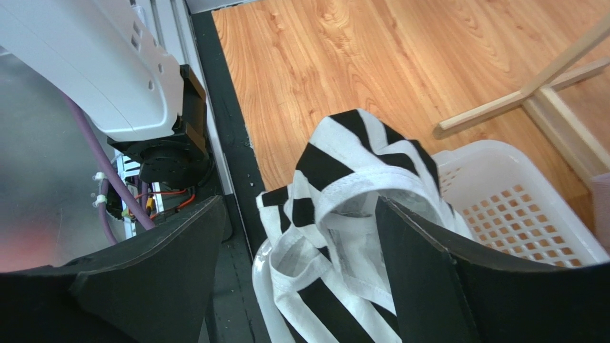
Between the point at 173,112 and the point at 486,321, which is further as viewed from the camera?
the point at 173,112

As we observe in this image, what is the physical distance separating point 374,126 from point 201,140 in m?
0.156

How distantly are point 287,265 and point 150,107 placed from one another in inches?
5.59

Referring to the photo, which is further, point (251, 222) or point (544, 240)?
point (251, 222)

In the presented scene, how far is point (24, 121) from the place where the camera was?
401 mm

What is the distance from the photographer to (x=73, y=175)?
1.230 ft

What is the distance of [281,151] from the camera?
15.42 inches

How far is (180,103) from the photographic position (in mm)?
238

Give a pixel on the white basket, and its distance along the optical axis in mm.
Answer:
(516, 214), 290 mm

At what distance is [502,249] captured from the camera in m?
0.314

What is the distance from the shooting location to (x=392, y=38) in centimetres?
45.5

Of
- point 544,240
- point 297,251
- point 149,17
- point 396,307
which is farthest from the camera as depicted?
point 149,17

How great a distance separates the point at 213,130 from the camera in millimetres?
400

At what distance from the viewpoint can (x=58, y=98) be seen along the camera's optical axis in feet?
1.358

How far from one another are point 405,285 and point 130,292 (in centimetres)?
8.5

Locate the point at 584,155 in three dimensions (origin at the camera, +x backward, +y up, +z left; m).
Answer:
(-0.374, 0.018, -0.349)

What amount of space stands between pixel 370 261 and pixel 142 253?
17.4 cm

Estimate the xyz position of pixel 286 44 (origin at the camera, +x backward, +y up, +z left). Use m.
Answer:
(-0.451, 0.186, 0.021)
